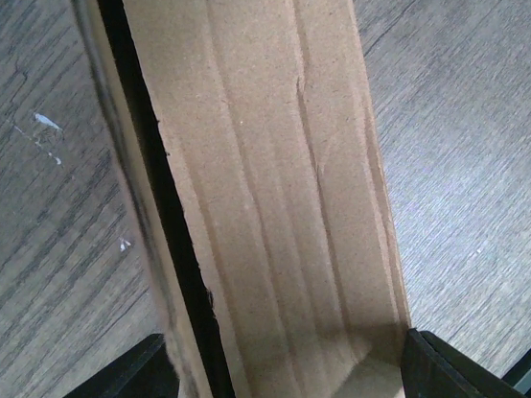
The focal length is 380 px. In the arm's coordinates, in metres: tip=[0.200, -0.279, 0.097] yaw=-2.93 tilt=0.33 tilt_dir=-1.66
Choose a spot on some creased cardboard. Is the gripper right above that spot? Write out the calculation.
Creased cardboard: at (253, 70)
Going straight down, the gripper lands at: (290, 354)
Offset right in the image ≈ -0.008 m
Offset up in the image ≈ 0.068 m
Image right, in the arm's axes = (cos(yaw), sin(yaw)) = (cos(-2.93), sin(-2.93)) = (-0.978, -0.210)
Image up, in the arm's axes = (-sin(yaw), cos(yaw)) = (0.210, -0.978)
Move = offset right * image right + offset up * image up = -0.008 * (-0.978, -0.210) + 0.068 * (0.210, -0.978) = (0.022, -0.065) m
Goal = tip + move = (0.200, -0.279) + (0.022, -0.065) = (0.222, -0.344) m
Distance to move = sqrt(0.022^2 + (-0.065)^2) = 0.069 m
Lined up (within 0.02 m)? 0.069 >= 0.02, so no
